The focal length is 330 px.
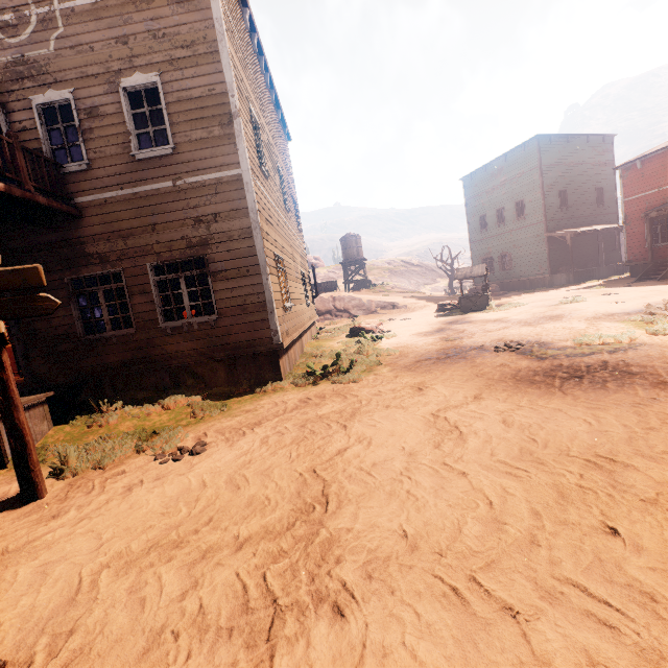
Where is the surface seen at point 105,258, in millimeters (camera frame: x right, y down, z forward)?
(-5340, -1772, 7820)

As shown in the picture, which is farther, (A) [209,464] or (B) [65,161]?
(B) [65,161]

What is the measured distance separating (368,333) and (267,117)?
9269 millimetres

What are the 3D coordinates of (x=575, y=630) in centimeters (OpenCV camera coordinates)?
(124, 152, 171)

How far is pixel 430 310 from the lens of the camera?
74.3 ft

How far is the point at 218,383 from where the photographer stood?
821 centimetres

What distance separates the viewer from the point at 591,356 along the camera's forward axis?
6.38 m

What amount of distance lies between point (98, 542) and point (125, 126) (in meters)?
8.30

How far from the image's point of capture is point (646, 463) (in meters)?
2.91

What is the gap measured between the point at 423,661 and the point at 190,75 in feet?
32.6

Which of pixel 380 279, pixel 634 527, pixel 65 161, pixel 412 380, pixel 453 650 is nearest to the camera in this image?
pixel 453 650

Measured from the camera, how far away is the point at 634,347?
6.51m

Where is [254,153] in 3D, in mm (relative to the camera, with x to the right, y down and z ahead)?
(-2049, -4620, 8570)

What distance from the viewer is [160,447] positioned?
5.14m

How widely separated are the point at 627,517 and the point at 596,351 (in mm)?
5389

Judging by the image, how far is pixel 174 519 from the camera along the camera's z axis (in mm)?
3246

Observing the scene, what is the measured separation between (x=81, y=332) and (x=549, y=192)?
29.8 metres

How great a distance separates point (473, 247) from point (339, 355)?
95.1 ft

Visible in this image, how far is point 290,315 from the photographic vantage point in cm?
1025

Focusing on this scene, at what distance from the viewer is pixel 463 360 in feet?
25.1

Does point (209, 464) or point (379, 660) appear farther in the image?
point (209, 464)

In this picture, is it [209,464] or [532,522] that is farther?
[209,464]

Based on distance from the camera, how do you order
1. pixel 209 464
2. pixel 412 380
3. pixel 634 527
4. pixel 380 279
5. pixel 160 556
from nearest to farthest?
pixel 634 527 → pixel 160 556 → pixel 209 464 → pixel 412 380 → pixel 380 279
